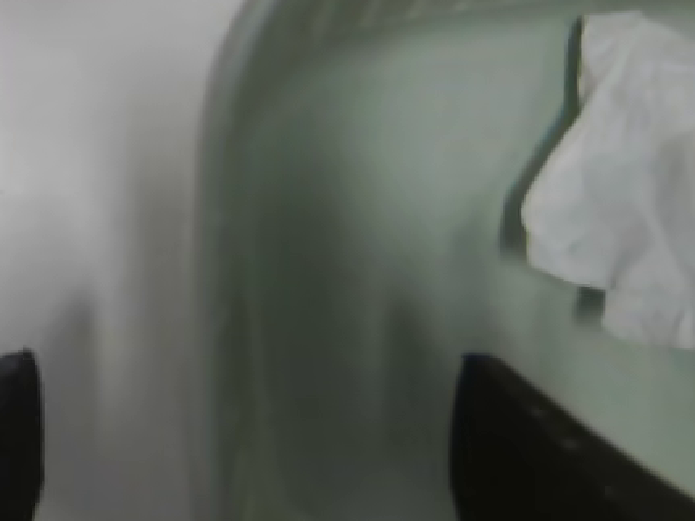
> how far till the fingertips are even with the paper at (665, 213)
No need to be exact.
approximately 4 cm
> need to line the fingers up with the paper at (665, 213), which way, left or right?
right
